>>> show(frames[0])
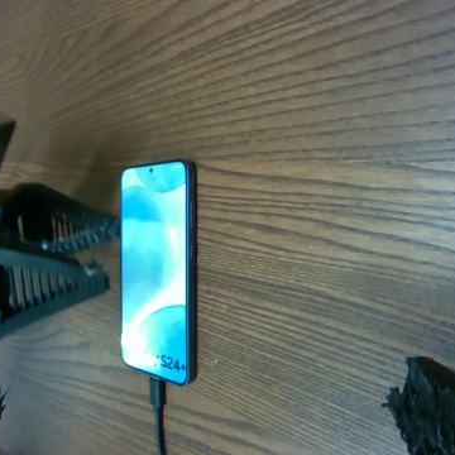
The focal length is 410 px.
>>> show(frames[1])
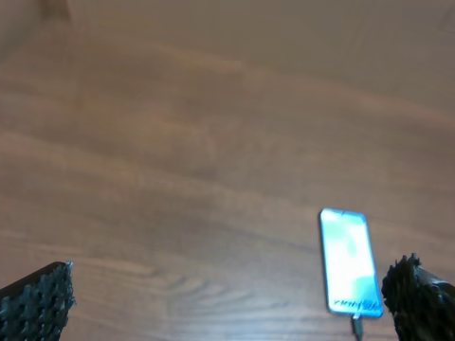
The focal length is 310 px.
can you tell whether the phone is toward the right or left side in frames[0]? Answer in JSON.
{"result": "left"}
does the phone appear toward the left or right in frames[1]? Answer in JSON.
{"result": "right"}
